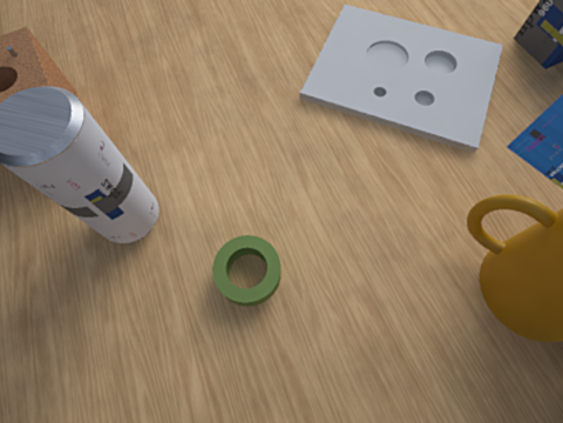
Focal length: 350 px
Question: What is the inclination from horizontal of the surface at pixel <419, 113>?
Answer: 0°

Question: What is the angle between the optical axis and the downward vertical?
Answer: 23°

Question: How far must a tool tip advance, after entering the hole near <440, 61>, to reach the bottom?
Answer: 0.3 inches

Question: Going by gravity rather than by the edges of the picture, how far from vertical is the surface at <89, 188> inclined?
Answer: 0°

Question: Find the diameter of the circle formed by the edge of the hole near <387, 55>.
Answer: 1.7 inches

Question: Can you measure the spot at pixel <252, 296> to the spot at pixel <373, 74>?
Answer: 9.9 inches

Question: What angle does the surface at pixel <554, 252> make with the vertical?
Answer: 0°

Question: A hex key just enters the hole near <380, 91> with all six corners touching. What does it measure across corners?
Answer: 0.5 inches

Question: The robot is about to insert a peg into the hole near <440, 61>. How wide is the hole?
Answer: 1.3 inches

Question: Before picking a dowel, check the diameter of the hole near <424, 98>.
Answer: 0.7 inches

